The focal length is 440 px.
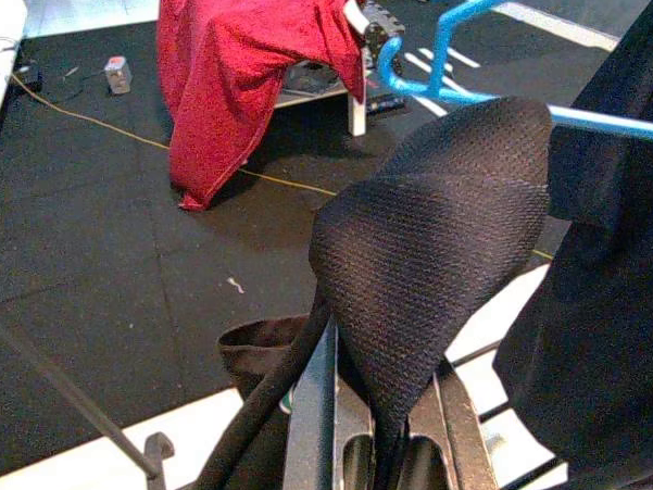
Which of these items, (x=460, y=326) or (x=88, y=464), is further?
(x=88, y=464)

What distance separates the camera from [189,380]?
3.146ft

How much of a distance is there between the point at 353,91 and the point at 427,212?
127.6 cm

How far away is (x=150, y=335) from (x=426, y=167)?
1070mm

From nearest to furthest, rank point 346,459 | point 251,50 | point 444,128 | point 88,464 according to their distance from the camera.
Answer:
point 346,459
point 444,128
point 88,464
point 251,50

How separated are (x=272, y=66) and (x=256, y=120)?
0.143 m

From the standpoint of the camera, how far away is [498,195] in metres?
0.076

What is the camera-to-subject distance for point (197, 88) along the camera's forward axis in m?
1.200

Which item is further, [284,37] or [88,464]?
[284,37]

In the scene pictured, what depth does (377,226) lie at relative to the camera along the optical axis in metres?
0.079

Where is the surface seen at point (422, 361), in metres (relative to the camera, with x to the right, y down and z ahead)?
(0.015, 0.018, 0.068)

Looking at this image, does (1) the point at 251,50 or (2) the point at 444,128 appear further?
(1) the point at 251,50

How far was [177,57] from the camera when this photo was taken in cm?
142.8

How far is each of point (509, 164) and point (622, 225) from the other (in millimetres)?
306

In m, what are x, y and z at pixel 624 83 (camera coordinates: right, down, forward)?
(0.191, -0.104, 0.275)

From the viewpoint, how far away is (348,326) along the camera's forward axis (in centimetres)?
7.4

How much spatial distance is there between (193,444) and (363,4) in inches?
50.88

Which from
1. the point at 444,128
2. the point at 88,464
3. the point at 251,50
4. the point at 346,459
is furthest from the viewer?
the point at 251,50

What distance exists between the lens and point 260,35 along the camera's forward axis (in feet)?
3.784

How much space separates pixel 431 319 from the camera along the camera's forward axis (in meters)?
0.068

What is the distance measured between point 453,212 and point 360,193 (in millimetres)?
19

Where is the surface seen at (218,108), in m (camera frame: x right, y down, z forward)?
(-0.291, -0.370, 1.196)

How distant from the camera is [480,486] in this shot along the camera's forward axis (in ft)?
0.203
